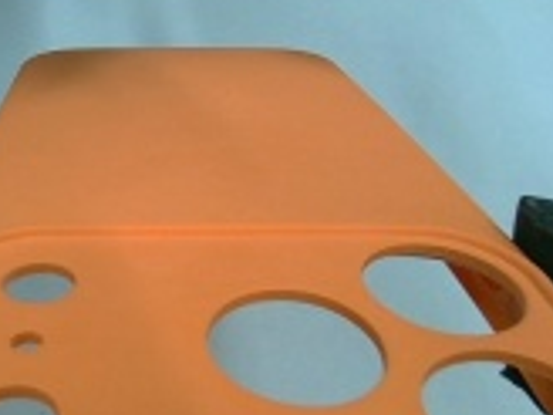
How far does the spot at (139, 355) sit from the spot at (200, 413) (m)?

My estimate is 0.009 m.

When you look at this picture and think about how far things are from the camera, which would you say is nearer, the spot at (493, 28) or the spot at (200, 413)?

Looks like the spot at (200, 413).

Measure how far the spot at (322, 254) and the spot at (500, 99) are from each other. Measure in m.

Just about 0.250 m.

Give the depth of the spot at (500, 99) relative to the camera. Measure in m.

0.316 m, roughly.

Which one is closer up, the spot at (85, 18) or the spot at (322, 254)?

The nearer one is the spot at (322, 254).

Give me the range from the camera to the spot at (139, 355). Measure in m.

Its depth is about 0.067 m.

